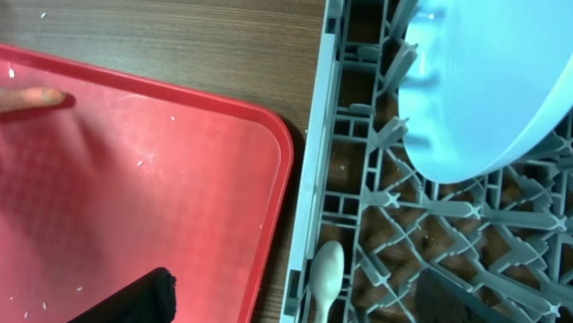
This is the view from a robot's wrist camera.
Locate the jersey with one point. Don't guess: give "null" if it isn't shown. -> null
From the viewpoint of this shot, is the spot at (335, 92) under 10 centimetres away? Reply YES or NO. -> NO
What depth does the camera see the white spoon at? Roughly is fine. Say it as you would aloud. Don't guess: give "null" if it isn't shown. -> Twenty-seven centimetres
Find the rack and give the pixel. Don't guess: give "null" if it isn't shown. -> (312, 137)
